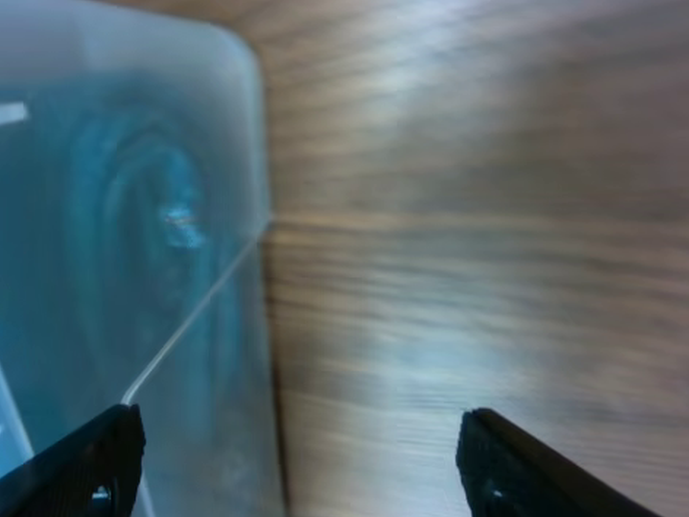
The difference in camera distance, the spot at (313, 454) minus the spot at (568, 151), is 88 mm.
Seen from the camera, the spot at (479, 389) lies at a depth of 195 mm.
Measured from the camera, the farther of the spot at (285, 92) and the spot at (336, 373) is the spot at (336, 373).
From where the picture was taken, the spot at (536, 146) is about 153 mm away.
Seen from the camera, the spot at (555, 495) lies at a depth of 64 mm.
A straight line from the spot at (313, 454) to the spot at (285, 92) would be 174 mm long.
